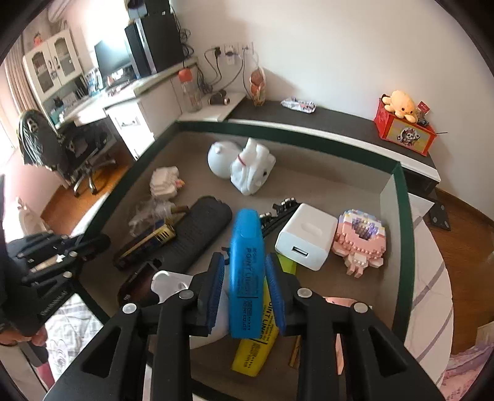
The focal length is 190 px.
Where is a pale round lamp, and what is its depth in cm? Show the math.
Position in the image: (221, 159)
Edge pixels: (215, 174), (228, 140)
Apparent size = sqrt((228 - 215)**2 + (174 - 140)**2) = 36 px
Real size ~ 4.0 cm
Distance = focal length * real size / apparent size = 190 * 4.0 / 36 = 21.1 cm
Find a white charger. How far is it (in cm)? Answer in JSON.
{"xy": [306, 236], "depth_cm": 13.5}
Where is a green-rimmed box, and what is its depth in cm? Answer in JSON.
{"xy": [401, 222], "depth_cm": 12.1}
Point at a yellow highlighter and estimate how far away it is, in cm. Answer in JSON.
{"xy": [259, 342], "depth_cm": 11.4}
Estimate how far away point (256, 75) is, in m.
0.845
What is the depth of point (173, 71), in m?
0.786
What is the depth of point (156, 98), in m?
0.760
